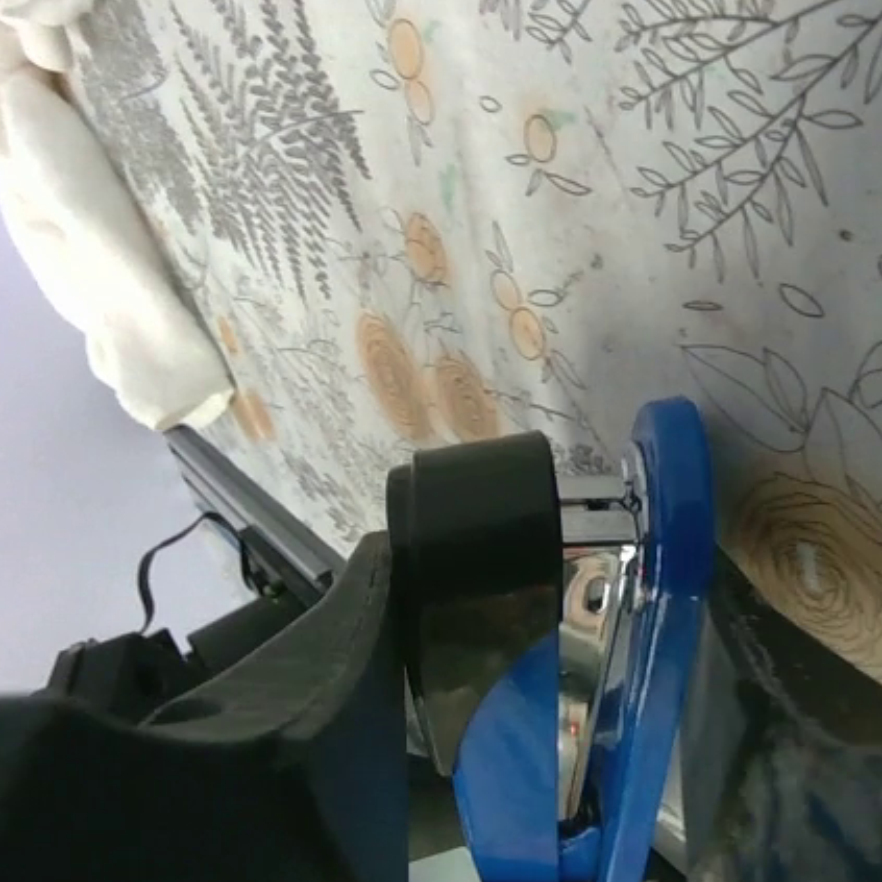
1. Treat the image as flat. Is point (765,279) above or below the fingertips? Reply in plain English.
Point (765,279) appears above the fingertips in the image.
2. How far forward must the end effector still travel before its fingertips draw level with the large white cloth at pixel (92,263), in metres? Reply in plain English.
Ignoring sideways offset, the large white cloth at pixel (92,263) is ahead of the fingertips along the gripper's axis by 0.250 metres.
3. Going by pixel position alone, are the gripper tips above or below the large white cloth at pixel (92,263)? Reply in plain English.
In the image, the gripper tips are below the large white cloth at pixel (92,263).
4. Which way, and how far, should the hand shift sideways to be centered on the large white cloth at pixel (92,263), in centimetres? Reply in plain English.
Seen from the wrist camera, the large white cloth at pixel (92,263) is offset from the fingertips by 23.4 centimetres to the left.
